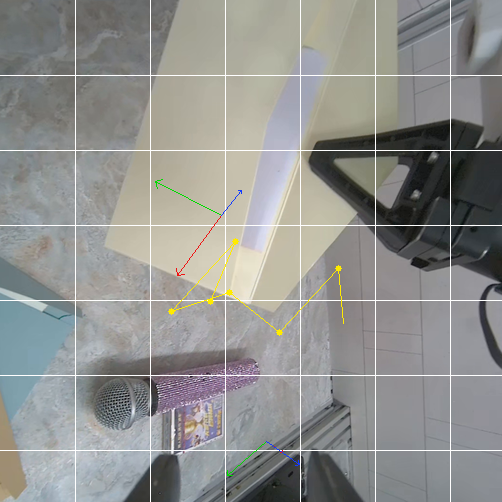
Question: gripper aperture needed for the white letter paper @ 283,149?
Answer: Approximately 0.025 m

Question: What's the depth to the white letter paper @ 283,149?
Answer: Approximately 0.220 m

